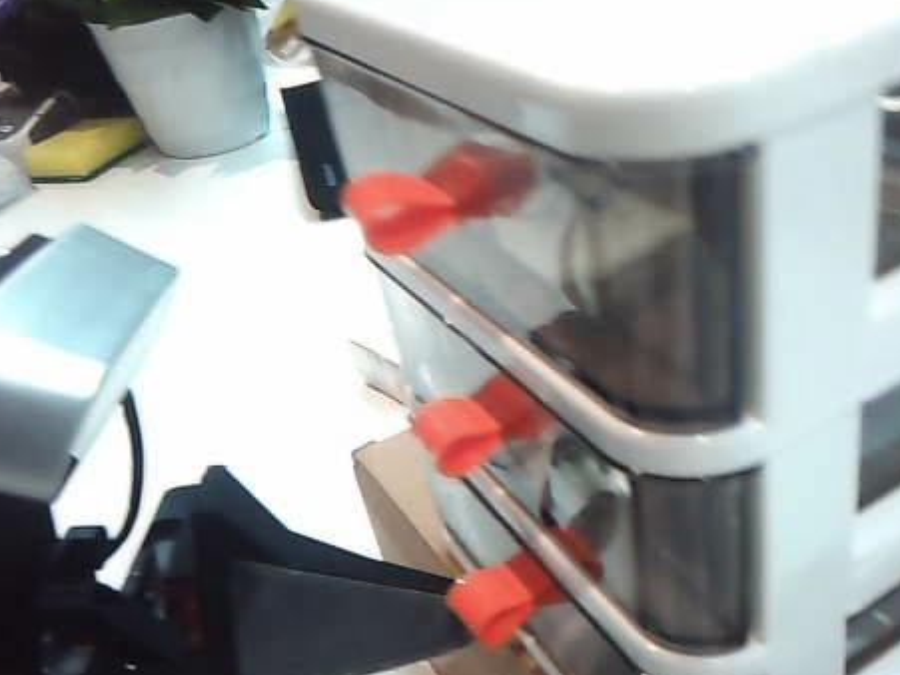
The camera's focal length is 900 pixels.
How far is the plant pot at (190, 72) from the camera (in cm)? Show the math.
True size ≈ 14.0 cm
Edges: (173, 15), (189, 156)
Size in pixels = sqrt((189 - 173)^2 + (156 - 15)^2) = 142 px
Distance = focal length * true size / size in pixels = 900 * 14.0 / 142 = 88.7 cm
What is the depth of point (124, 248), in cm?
17.1
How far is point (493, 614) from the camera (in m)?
0.210
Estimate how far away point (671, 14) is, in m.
0.125
